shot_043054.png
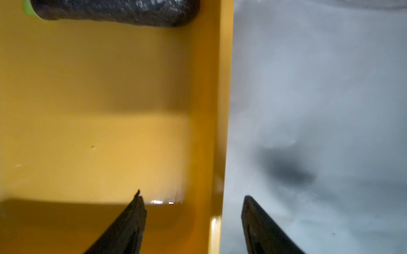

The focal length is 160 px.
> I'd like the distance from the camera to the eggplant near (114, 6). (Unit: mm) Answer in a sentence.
The image puts the eggplant near (114, 6) at a depth of 110 mm.
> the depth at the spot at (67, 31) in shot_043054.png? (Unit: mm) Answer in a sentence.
The spot at (67, 31) in shot_043054.png appears at a camera distance of 134 mm.
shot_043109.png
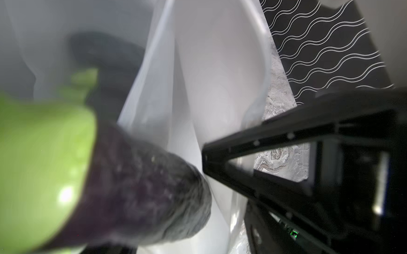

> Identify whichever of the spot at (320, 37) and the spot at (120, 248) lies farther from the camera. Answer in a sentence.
Given the spot at (320, 37) and the spot at (120, 248), the farther one from the lens is the spot at (320, 37).
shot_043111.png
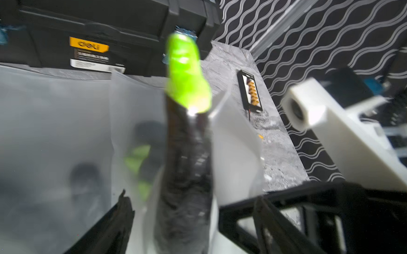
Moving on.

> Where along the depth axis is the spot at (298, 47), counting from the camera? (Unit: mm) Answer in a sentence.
Looking through the camera, the spot at (298, 47) is about 585 mm away.
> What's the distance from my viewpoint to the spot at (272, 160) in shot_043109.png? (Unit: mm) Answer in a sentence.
The spot at (272, 160) in shot_043109.png has a depth from the camera of 390 mm.
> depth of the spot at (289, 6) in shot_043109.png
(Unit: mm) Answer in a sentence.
The spot at (289, 6) in shot_043109.png sits 479 mm from the camera.
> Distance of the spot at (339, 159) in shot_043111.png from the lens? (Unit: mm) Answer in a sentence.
The spot at (339, 159) in shot_043111.png has a depth from the camera of 140 mm.
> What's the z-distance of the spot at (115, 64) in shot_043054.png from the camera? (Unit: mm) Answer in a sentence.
The image puts the spot at (115, 64) in shot_043054.png at a depth of 142 mm.
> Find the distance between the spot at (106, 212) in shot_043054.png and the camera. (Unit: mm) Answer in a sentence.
Relative to the camera, the spot at (106, 212) in shot_043054.png sits at a depth of 167 mm.
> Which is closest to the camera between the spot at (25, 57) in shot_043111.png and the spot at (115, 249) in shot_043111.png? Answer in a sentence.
Comparing the spot at (25, 57) in shot_043111.png with the spot at (115, 249) in shot_043111.png, the nearer to the camera is the spot at (115, 249) in shot_043111.png.
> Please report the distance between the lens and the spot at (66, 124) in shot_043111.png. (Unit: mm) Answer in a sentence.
From the lens, the spot at (66, 124) in shot_043111.png is about 229 mm away.
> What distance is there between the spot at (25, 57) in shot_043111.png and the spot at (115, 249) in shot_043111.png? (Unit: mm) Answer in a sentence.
The spot at (25, 57) in shot_043111.png and the spot at (115, 249) in shot_043111.png are 300 mm apart.
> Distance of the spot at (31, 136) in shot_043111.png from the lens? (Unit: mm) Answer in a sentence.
From the look of it, the spot at (31, 136) in shot_043111.png is 204 mm from the camera.
